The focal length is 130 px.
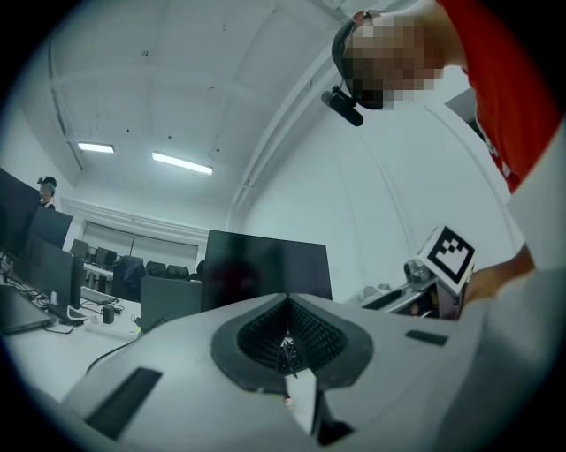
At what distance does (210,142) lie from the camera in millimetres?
2276

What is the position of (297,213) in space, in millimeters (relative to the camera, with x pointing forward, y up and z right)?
(1513, 142, 159)

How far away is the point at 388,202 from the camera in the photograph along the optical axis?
683mm

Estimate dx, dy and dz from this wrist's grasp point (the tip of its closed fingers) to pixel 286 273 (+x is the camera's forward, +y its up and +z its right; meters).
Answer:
(0.482, -0.167, 0.007)

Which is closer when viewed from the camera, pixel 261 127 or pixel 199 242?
pixel 261 127

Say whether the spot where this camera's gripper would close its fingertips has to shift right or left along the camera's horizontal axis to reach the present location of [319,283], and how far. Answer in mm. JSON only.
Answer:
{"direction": "right", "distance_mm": 181}

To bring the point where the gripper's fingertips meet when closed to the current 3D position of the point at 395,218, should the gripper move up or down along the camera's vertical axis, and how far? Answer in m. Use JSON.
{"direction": "up", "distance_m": 0.094}

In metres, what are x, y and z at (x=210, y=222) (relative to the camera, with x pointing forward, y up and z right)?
(3.267, 0.070, -1.948)

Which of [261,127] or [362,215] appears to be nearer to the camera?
[362,215]

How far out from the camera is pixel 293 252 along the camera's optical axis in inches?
25.60

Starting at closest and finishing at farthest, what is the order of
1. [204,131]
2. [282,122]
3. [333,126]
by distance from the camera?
[333,126] < [282,122] < [204,131]

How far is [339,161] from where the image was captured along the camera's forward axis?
1091mm

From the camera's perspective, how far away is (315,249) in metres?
0.728

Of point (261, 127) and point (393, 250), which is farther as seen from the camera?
point (261, 127)

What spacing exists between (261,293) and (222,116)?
2.760 meters

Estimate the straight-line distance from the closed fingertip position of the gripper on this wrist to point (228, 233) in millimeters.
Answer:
488

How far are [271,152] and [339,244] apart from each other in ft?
5.755

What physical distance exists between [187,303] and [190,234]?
350.5cm

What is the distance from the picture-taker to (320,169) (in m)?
1.295

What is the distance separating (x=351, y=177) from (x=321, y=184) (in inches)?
13.39

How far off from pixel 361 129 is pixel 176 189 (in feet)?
13.608

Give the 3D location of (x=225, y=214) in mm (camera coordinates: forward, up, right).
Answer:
(3536, 296, -1635)

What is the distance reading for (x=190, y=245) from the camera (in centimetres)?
347.5

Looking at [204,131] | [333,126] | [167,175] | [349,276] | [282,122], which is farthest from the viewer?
[167,175]

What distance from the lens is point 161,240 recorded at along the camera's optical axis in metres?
3.083

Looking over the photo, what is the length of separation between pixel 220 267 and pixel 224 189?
11.681ft

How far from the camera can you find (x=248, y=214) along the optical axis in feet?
11.129
